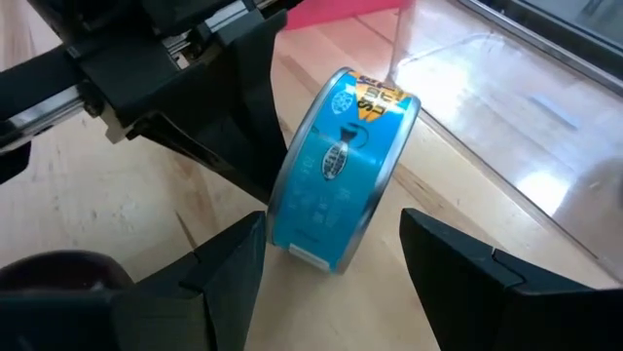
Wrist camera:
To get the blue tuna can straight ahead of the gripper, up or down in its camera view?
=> up
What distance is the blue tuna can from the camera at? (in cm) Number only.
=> 10.3
